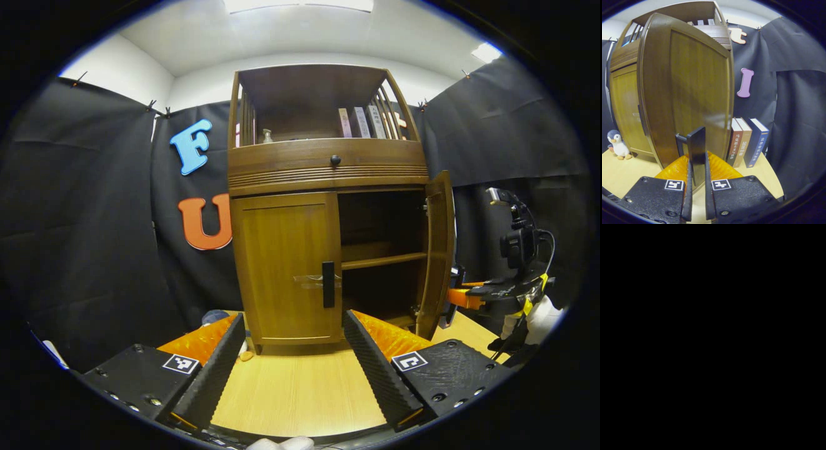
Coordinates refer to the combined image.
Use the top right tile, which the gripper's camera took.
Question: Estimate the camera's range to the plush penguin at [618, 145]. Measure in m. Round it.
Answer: Approximately 0.36m.

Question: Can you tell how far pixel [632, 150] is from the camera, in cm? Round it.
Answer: Its depth is about 40cm.

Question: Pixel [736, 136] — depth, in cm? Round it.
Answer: I'd say 40cm.

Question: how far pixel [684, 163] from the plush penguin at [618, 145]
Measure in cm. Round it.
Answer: My estimate is 63cm.

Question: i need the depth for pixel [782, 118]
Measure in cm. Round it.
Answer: I'd say 78cm.

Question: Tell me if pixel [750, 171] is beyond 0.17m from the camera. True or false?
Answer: true

